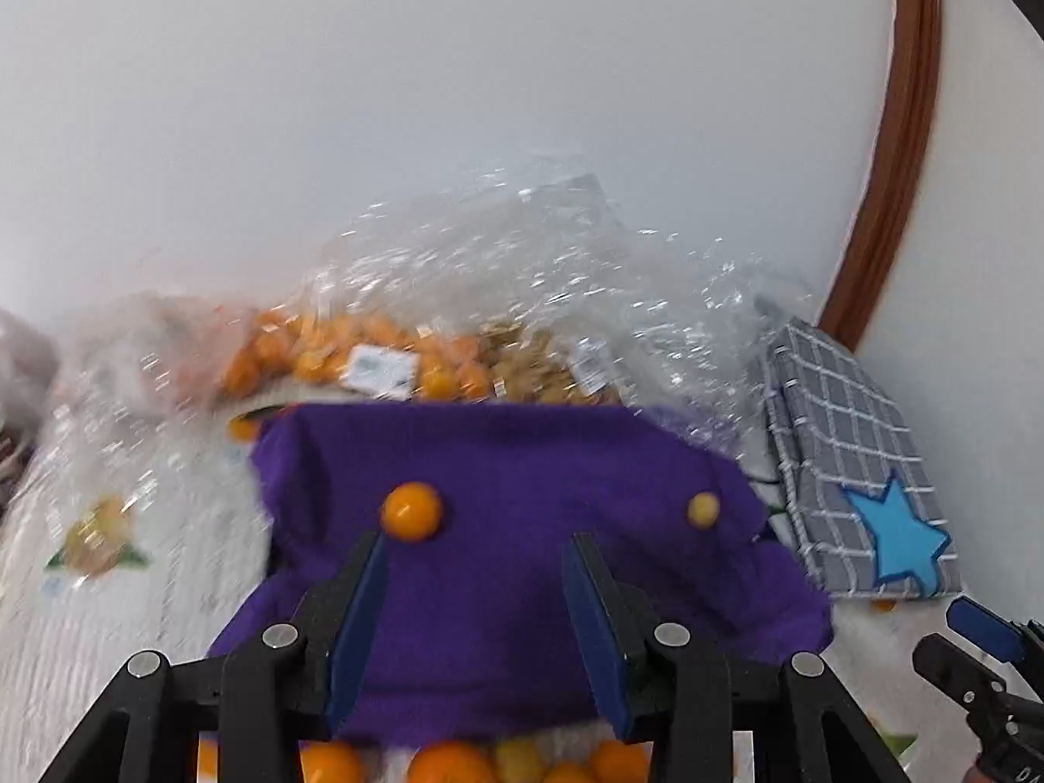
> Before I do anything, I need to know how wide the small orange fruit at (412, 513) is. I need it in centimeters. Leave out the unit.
3.5
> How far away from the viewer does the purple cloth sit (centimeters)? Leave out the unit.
23.8
